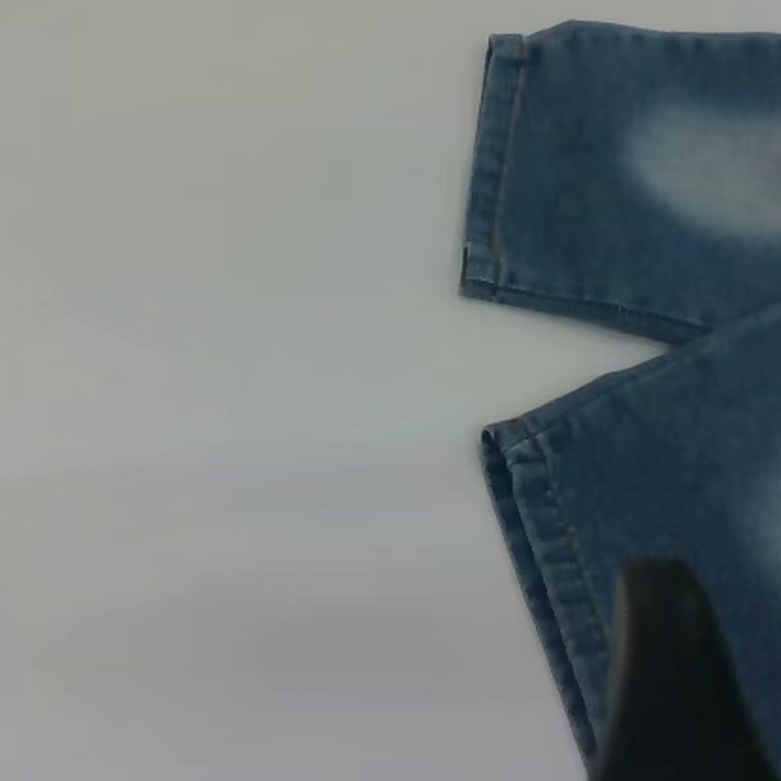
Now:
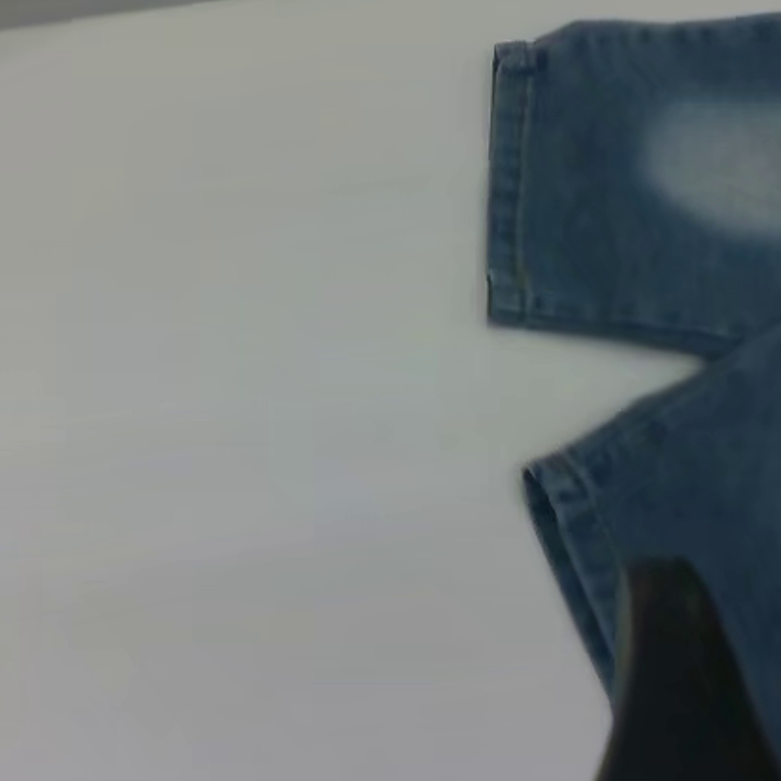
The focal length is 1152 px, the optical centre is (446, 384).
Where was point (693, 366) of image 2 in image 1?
[661, 350]
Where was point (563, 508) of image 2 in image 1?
[519, 471]
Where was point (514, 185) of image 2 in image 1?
[499, 167]
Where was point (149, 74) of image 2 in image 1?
[149, 31]
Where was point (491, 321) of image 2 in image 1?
[464, 291]
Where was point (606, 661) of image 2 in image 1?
[548, 622]
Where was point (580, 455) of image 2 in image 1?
[540, 422]
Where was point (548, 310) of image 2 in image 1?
[521, 285]
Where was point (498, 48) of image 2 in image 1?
[493, 38]
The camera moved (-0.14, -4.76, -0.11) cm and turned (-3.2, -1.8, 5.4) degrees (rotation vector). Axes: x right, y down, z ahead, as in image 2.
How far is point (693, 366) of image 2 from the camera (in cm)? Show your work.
Match in image 1: (661, 350)
Lens distortion: small
Corrected for the turn = (661, 350) rotated by (3.2, 1.8, -5.4) degrees = (692, 263)
Shift in y = 263 − 366 = -103 px
Pixels from centre = 263 − 384 = -121 px
Depth = (focal length × move down − pixels from centre × move ahead) ÷ shift = (1152 × (-4.76) − (-121) × (-0.11)) ÷ (-103) = (-5483.52 − 13.31) ÷ (-103) = -5496.83 ÷ (-103) = 53.4 cm
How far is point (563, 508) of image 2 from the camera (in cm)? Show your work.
Match in image 1: (519, 471)
Lens distortion: small
Corrected for the turn = (519, 471) rotated by (3.2, 1.8, -5.4) degrees = (560, 398)
Shift in y = 398 − 508 = -110 px
Pixels from centre = 398 − 384 = 14 px
Depth = (focal length × move down − pixels from centre × move ahead) ÷ shift = (1152 × (-4.76) − 14 × (-0.11)) ÷ (-110) = (-5483.52 − (-1.54)) ÷ (-110) = -5481.98 ÷ (-110) = 49.8 cm
